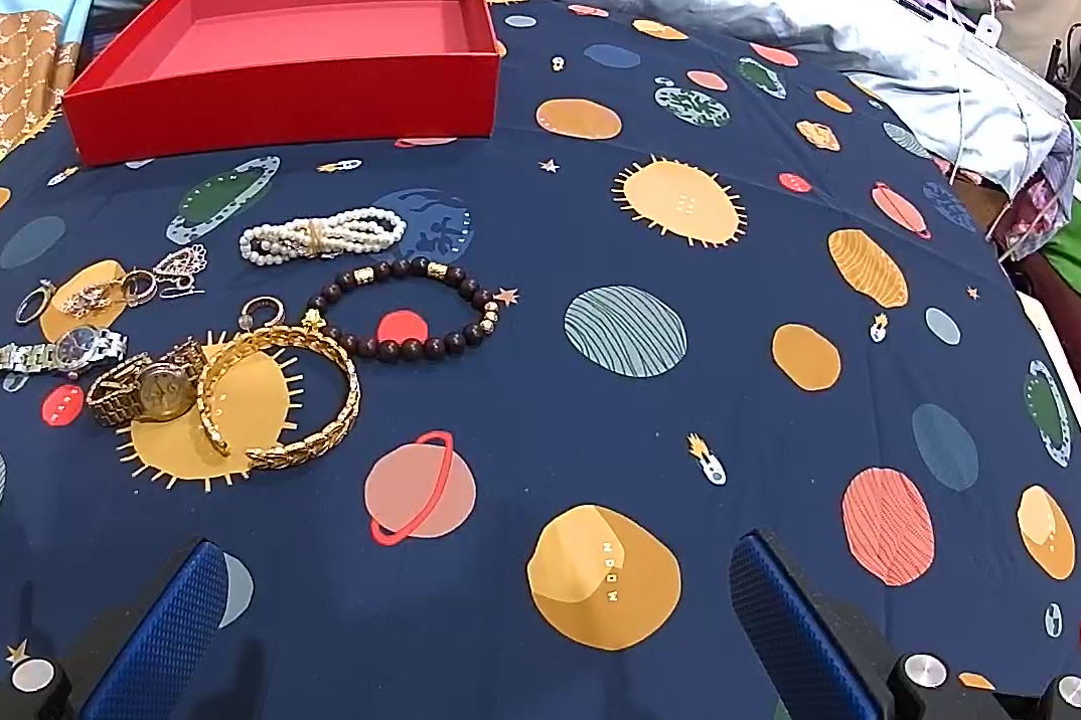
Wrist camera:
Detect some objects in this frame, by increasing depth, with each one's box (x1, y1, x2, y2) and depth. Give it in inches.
- gold bangle: [197, 324, 360, 470], 7.6 in
- gold wristwatch: [87, 340, 205, 427], 7.6 in
- dark beaded bracelet: [307, 256, 500, 364], 8.9 in
- ring: [120, 268, 159, 308], 9.5 in
- white pearl bracelet: [240, 207, 407, 266], 10.3 in

